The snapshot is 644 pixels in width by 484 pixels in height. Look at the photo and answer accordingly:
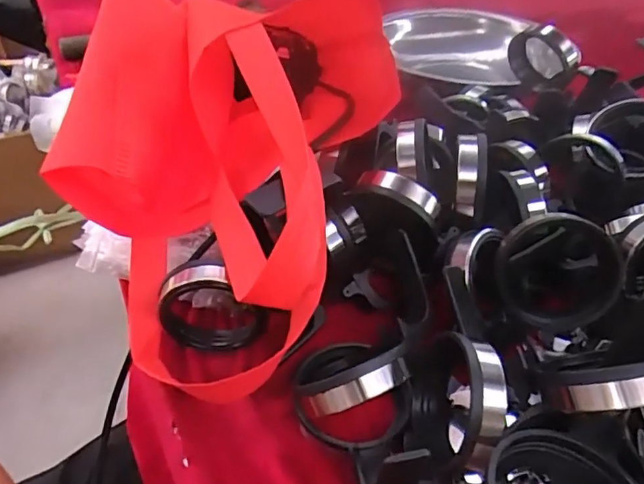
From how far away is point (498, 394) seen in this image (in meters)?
0.265

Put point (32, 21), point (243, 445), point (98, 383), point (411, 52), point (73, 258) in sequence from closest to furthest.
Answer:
point (243, 445), point (411, 52), point (98, 383), point (73, 258), point (32, 21)

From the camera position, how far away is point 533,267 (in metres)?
0.395

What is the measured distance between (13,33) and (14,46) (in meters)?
0.048

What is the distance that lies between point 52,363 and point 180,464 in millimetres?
1196

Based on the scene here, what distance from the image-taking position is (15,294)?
1472 mm

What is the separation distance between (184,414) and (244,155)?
0.179 meters

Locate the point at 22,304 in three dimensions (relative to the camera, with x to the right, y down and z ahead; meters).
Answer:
(-0.822, 0.171, 1.451)

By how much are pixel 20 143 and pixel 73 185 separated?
1159 millimetres

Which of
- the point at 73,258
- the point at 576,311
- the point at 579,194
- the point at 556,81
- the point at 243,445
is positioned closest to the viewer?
the point at 243,445

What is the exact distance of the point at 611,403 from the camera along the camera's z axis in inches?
9.46

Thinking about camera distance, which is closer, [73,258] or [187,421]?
[187,421]

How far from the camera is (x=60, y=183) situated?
1.100ft

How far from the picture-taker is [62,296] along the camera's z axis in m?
1.465

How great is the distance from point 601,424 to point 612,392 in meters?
0.038

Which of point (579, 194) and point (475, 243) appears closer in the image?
point (475, 243)

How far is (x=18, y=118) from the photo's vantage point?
4.784 ft

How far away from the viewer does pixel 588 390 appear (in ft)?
0.799

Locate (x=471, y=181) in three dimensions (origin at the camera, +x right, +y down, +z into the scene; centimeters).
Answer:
(10.5, -4.3, 37.1)

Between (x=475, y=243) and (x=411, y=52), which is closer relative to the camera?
(x=475, y=243)

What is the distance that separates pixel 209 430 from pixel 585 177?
1.189 ft

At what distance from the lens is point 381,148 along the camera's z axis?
0.447 meters

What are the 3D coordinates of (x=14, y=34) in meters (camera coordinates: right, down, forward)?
(-1.144, -0.772, 1.963)
